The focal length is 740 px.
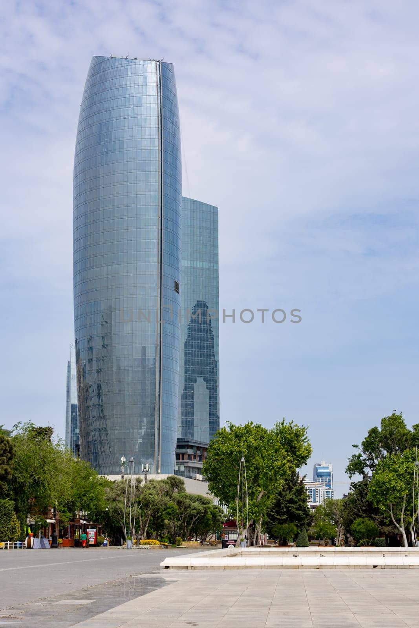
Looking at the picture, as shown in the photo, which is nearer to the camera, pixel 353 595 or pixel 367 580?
pixel 353 595

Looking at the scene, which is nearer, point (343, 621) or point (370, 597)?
point (343, 621)

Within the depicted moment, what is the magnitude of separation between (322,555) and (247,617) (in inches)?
1258

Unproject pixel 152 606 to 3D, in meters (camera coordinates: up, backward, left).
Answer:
(-5.39, -13.57, 1.06)

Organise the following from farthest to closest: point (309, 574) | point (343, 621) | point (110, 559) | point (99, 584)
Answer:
point (110, 559) → point (309, 574) → point (99, 584) → point (343, 621)

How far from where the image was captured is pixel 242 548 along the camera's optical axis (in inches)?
2174

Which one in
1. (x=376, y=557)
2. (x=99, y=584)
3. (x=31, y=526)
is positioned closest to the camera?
(x=99, y=584)

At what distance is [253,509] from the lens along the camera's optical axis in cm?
7869

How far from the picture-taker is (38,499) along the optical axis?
240 feet

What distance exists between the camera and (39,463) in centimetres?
7081

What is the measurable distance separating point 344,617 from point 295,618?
0.80 m

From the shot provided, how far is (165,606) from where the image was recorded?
13.5 metres

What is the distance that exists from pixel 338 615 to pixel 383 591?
5697mm

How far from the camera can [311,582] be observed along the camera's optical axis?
67.4 ft

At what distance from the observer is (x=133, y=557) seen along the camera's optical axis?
145ft

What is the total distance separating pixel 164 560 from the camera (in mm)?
27234

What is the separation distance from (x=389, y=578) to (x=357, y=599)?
8.17 metres

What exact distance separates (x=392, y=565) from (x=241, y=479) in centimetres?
5150

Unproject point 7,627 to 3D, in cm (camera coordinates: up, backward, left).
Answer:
(-447, -1050, 288)

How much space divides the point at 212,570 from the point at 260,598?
41.9 ft

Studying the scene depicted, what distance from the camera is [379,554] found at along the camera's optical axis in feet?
151

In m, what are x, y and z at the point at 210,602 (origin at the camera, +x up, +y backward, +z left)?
(-5.70, -14.55, -0.02)

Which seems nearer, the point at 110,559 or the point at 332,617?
the point at 332,617
